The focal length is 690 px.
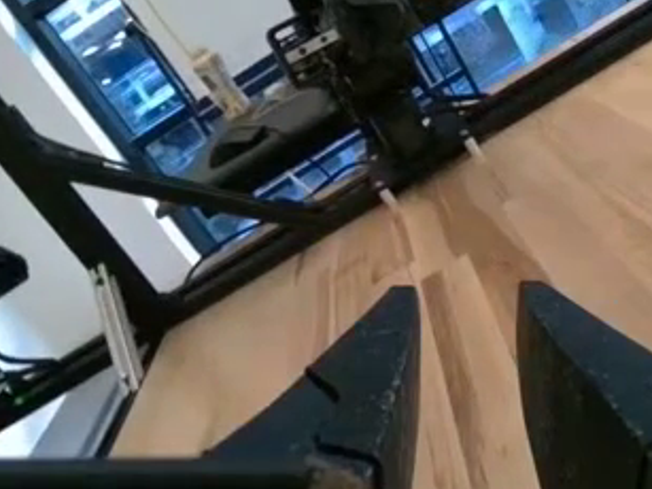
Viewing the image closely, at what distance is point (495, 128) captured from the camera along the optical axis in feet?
2.431

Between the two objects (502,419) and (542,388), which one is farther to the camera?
(502,419)

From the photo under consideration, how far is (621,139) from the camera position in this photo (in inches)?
21.61

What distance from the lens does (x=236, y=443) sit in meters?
0.062

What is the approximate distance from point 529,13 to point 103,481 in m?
3.439

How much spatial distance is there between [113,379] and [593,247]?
56.0 centimetres

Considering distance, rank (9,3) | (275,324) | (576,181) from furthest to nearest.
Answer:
1. (9,3)
2. (275,324)
3. (576,181)

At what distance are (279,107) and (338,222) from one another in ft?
1.930

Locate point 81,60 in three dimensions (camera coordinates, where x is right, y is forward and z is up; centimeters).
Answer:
(-122.0, 355.4, 93.1)

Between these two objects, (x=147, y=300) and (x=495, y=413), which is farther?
(x=147, y=300)

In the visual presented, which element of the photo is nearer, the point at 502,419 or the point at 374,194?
the point at 502,419

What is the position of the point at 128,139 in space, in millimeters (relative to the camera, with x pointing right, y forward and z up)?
(-1020, 3696, 555)

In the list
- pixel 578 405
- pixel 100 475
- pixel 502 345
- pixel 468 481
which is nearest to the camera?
pixel 100 475

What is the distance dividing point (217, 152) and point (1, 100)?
0.489 m

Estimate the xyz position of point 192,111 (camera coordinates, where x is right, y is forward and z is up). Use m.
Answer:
(-0.679, 3.601, 0.688)

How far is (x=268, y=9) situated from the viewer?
10.932 feet

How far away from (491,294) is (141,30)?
3.321m

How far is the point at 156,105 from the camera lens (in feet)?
11.871

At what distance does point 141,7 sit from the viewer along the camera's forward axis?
3379 millimetres

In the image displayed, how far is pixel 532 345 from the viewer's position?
0.093m

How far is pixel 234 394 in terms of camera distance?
589 mm

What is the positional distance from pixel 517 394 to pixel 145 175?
1.761ft

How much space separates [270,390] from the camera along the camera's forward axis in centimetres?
55.7
